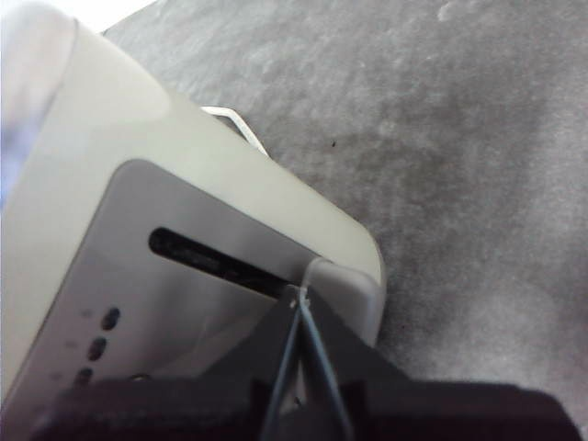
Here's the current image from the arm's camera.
- Need to know if pixel (288, 268) is further from the camera than pixel (195, 262). Yes or no?
- yes
- How far from pixel (291, 257) is the button at (344, 292)? Roughly is fine.
- 31 millimetres
- quick check: the button at (344, 292) or pixel (10, 295) closer to cam?
- pixel (10, 295)
- For this image, determine the depth of pixel (291, 257). Roughly is fine.
- 143 millimetres
